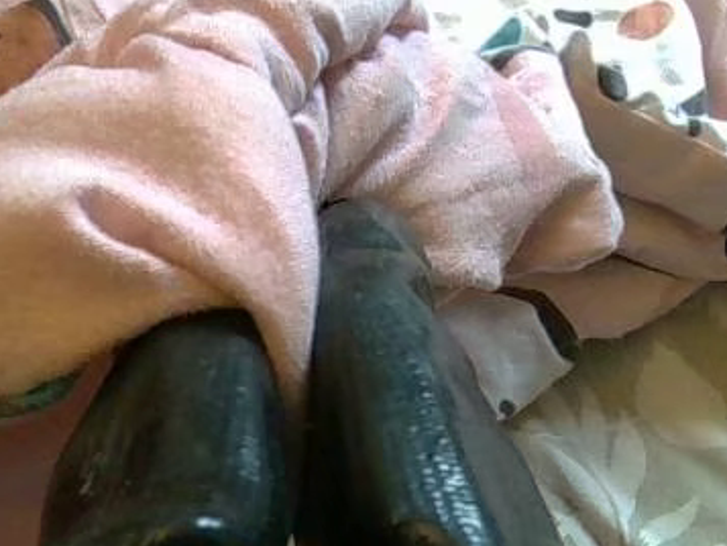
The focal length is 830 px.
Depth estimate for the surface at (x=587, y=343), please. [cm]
38.0cm
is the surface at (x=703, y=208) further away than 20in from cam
no
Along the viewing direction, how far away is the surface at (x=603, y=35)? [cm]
47.4cm
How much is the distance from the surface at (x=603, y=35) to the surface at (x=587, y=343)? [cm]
18.8cm
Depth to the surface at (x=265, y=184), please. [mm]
70mm
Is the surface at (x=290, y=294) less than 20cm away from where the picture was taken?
yes
